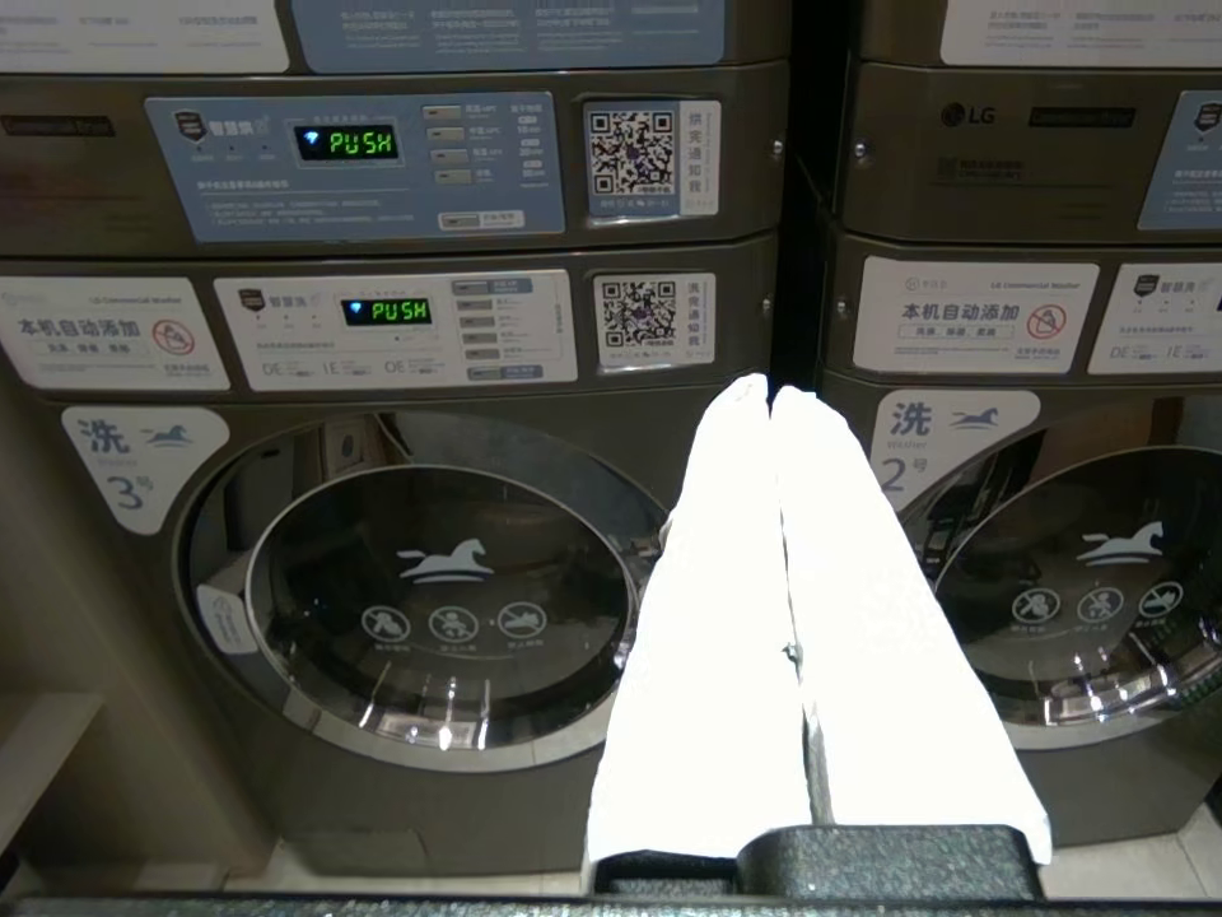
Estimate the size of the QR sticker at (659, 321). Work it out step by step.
True size ≈ 9.9 cm
Endpoints: (597, 324), (714, 319)
Size in the image = √((714 - 597)² + (324 - 319)²) = 117 px
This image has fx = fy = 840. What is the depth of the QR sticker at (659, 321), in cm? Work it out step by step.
Distance = focal length × true size / size in the image = 840 × 9.9 / 117 = 71.1 cm
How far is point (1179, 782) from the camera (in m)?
1.202
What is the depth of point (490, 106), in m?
0.588
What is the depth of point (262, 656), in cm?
94.9
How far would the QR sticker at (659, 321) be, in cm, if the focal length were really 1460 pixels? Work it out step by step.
Distance = focal length × true size / size in the image = 1460 × 9.9 / 117 = 123.5 cm
